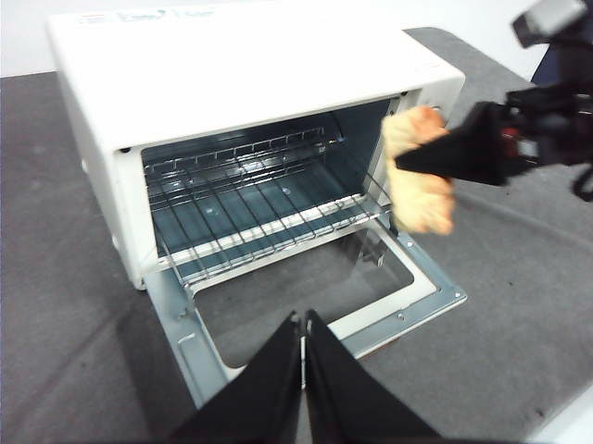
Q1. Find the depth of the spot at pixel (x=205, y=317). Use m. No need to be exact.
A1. 0.42

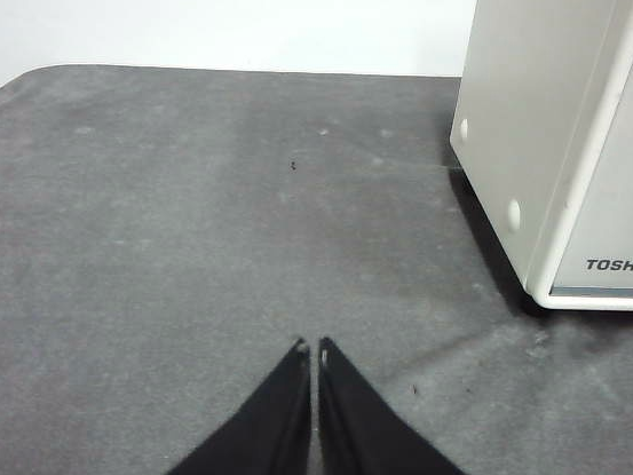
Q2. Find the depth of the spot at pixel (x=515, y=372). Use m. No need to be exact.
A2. 0.27

